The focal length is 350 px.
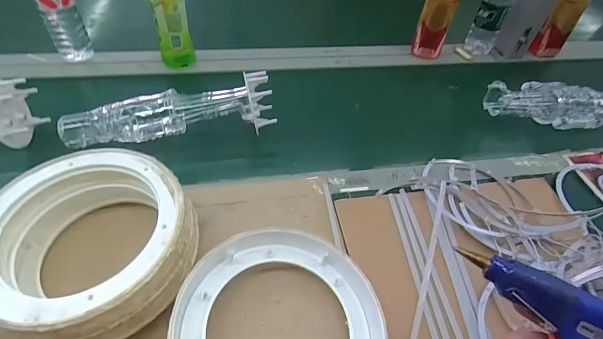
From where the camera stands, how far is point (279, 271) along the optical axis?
1.412 ft

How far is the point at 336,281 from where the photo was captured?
41.6 centimetres

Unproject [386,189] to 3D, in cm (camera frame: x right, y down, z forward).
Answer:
(13.1, 3.0, 53.6)

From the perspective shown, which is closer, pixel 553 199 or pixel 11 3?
pixel 553 199

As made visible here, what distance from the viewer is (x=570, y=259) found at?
1.451 ft

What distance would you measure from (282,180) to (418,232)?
0.703ft

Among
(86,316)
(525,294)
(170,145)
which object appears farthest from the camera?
(170,145)

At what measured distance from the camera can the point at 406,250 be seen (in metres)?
0.468

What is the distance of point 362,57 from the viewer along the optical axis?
2.605 feet

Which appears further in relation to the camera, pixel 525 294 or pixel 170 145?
pixel 170 145

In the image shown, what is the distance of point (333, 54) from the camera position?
0.793 meters

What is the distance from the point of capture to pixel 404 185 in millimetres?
531

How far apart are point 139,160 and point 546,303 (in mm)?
418

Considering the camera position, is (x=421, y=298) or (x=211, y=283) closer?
(x=211, y=283)

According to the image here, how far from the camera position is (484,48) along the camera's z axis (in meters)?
0.855

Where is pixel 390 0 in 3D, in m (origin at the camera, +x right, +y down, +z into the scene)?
(0.231, -0.436, 0.896)

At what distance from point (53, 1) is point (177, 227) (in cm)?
53.7

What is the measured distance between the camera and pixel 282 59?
0.802 meters

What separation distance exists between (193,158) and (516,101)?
68.7 cm

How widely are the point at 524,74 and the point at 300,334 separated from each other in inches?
30.94

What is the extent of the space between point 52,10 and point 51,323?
0.572 metres

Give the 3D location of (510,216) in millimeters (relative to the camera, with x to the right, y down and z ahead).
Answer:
(291, 66, 483)

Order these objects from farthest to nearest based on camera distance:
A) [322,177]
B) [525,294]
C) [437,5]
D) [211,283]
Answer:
1. [437,5]
2. [322,177]
3. [211,283]
4. [525,294]
